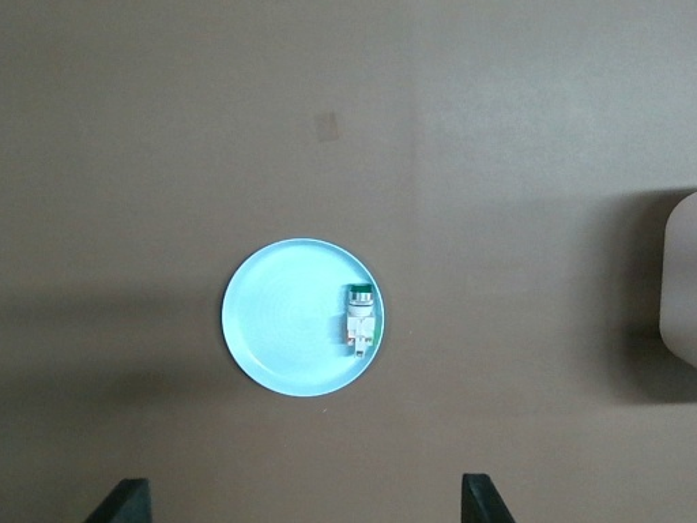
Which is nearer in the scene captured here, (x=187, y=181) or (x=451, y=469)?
(x=187, y=181)

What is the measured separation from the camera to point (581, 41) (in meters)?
0.583

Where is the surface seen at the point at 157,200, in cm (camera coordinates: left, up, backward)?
(21.6, 6.8, -59.6)

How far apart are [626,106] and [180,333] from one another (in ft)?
1.859

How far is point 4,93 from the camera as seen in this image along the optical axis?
0.579 metres

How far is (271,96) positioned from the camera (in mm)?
584

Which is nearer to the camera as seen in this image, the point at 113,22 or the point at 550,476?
the point at 113,22

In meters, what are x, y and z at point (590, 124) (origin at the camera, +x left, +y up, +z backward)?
(-0.268, 0.151, -0.594)

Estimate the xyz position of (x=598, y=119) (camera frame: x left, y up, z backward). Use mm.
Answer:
(-277, 157, -593)

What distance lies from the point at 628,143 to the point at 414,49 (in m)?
0.261

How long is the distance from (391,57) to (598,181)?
0.270 meters

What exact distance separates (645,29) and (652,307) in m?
0.309

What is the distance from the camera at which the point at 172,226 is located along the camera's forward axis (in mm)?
600

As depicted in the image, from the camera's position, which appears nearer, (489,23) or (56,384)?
(489,23)

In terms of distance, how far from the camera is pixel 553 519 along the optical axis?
65.0 centimetres

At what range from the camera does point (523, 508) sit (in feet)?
2.126

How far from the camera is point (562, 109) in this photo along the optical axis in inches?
23.29

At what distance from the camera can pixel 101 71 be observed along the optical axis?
1.898 ft

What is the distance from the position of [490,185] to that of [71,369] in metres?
0.536

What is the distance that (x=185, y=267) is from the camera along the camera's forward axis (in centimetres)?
60.6

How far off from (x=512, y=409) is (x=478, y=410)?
0.041 meters
